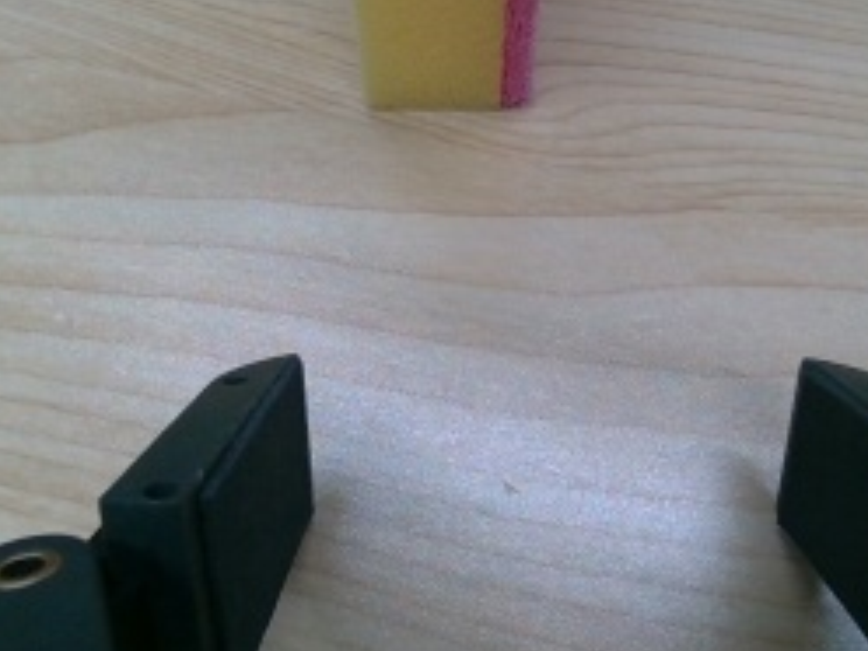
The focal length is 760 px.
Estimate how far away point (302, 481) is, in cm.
10.0
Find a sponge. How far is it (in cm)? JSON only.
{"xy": [446, 15], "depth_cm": 12.5}
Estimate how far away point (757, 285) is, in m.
0.12
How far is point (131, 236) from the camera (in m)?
0.13
